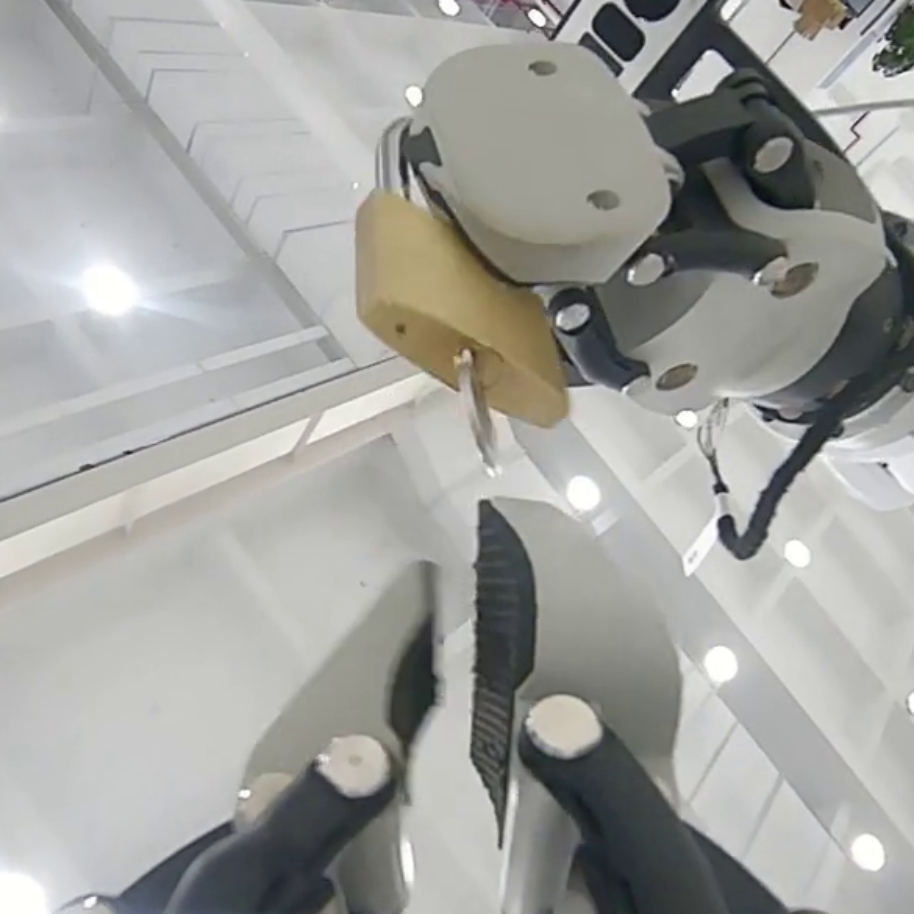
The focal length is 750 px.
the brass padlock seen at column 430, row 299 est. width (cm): 2.3
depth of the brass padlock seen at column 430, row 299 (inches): 5.3
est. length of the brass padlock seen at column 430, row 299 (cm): 5.2
